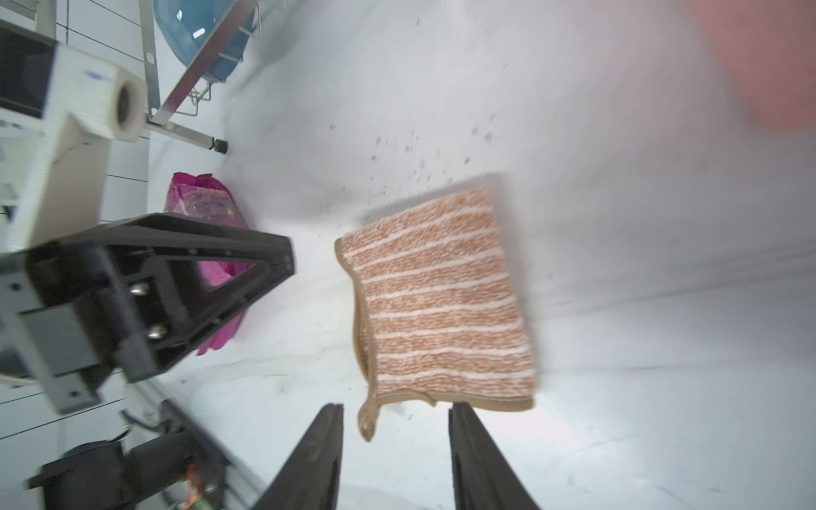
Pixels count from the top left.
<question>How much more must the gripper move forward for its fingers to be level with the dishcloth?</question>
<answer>That'd be 102mm.</answer>
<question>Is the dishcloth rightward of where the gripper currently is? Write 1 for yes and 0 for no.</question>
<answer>1</answer>
